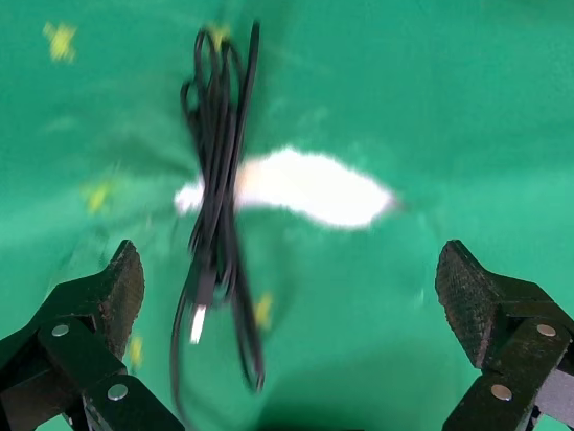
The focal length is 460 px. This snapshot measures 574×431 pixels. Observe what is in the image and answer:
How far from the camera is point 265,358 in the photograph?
0.732 feet

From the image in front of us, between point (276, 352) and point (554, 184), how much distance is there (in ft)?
0.54

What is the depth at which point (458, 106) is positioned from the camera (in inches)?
9.06

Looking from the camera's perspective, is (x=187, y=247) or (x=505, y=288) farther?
(x=187, y=247)

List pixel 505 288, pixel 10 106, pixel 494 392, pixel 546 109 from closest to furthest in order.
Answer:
pixel 494 392, pixel 505 288, pixel 10 106, pixel 546 109

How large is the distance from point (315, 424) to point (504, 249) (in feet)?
0.43

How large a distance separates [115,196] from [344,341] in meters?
0.13

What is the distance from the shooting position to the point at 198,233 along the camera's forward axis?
0.677 ft

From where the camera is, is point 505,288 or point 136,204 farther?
point 136,204

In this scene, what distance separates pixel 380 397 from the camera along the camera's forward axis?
0.772ft

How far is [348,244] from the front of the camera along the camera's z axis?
0.741 feet

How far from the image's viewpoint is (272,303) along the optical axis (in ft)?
0.73

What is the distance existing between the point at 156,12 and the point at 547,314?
0.19 meters

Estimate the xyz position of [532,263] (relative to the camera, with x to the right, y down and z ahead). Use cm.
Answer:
(12.7, 2.5, 24.4)

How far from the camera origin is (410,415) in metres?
0.24

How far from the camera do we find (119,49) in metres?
0.20

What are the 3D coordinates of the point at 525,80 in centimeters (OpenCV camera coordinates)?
(11.8, -6.7, 23.5)
